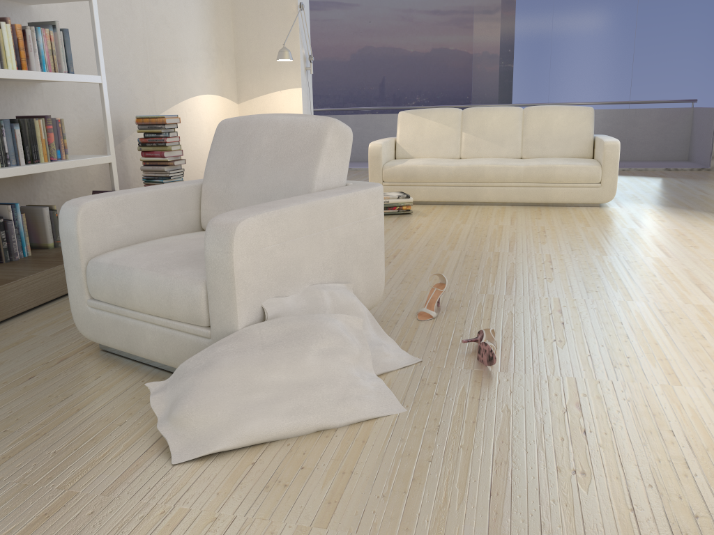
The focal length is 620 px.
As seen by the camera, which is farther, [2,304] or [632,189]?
[632,189]

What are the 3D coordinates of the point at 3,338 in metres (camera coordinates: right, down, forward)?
(-1.43, 0.29, 2.51)

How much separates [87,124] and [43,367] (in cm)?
252

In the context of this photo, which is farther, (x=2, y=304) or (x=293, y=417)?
(x=2, y=304)

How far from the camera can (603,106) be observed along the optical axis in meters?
7.98

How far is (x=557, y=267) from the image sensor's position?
339cm

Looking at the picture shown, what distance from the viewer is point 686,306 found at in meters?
2.70

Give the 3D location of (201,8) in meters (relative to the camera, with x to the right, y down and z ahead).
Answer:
(-1.42, -2.37, 5.65)

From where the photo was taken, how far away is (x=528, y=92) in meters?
8.17

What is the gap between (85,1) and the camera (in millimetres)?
4153

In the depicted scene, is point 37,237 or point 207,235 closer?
point 207,235

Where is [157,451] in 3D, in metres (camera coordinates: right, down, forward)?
(-0.53, 0.49, 1.65)

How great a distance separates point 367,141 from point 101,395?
840cm

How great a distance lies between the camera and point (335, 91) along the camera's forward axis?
43.0 feet

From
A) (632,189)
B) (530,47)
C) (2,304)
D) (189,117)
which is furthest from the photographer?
(530,47)

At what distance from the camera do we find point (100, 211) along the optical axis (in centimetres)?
229

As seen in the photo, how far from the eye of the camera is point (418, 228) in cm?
459

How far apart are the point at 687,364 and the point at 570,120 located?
4128 mm

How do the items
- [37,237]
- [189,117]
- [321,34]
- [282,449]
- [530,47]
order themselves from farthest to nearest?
[321,34], [530,47], [189,117], [37,237], [282,449]

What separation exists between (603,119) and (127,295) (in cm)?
740

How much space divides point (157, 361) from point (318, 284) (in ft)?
2.01

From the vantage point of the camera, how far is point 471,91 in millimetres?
14582

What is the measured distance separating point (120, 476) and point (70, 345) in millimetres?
1059
